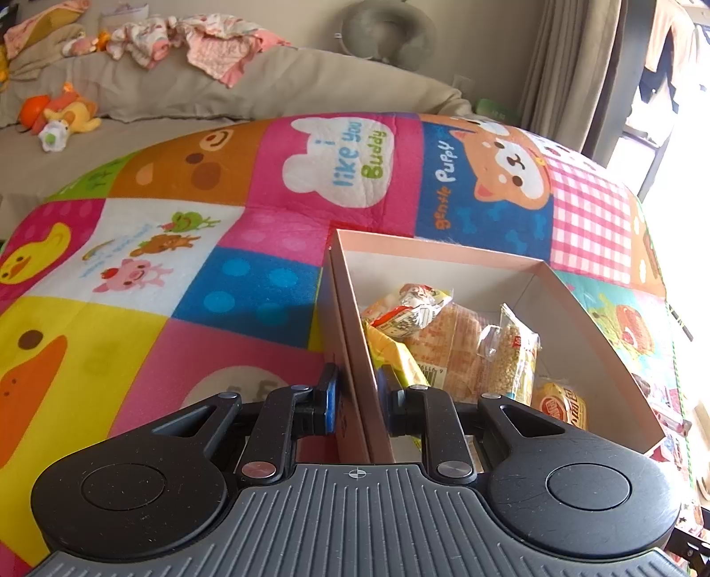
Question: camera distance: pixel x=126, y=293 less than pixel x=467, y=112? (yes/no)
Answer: yes

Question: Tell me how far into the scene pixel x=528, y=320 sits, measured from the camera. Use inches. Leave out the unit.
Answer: 10.3

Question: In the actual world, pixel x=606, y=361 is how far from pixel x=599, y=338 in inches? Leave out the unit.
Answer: 0.8

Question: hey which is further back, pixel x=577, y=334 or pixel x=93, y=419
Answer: pixel x=577, y=334

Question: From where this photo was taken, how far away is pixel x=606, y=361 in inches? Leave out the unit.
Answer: 7.4

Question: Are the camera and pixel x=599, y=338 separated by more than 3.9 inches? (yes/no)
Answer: yes

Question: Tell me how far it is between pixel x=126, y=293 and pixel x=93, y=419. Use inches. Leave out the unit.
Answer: 4.5

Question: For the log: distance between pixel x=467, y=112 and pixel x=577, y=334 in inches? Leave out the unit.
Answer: 34.3

